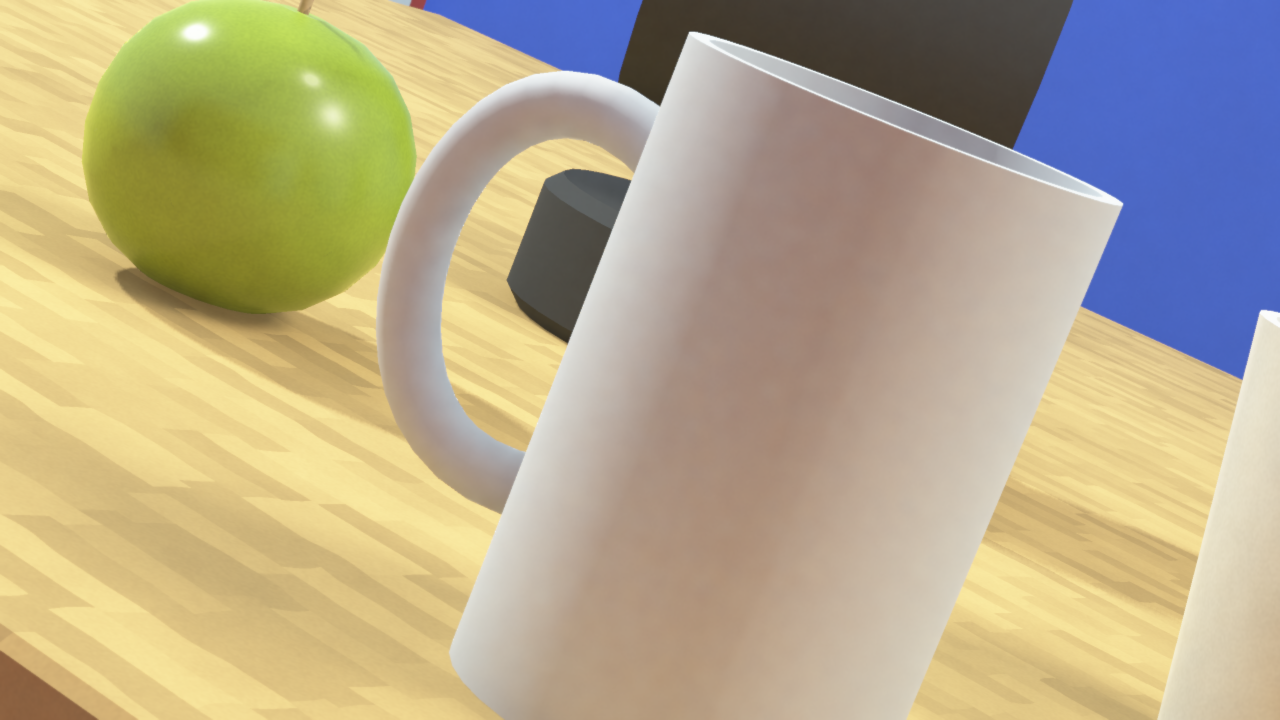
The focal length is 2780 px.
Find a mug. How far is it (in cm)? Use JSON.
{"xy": [744, 391], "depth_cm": 36.7}
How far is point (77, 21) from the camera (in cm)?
91.8
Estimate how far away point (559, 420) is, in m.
0.387
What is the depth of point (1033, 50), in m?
0.663
